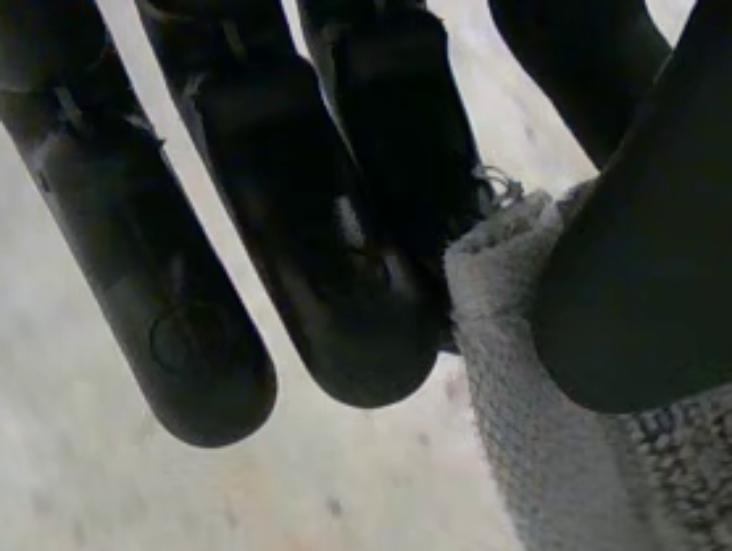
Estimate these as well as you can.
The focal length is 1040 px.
### Quick one: depth of the surface at (x=82, y=362)?
68.4 centimetres or so.

### distance camera the surface at (x=277, y=481)
Around 60.8 centimetres.

### How far away does the surface at (x=435, y=539) sit from the point where this was shot?
56.3 centimetres or so.

### i need the depth for the surface at (x=375, y=417)
I'd say 61.4 centimetres.

### Distance of the surface at (x=38, y=457) from the lens?
Depth: 65.6 centimetres.

### If I'm looking through this camera, how far away is the surface at (x=140, y=504)?
I'd estimate 62.1 centimetres.

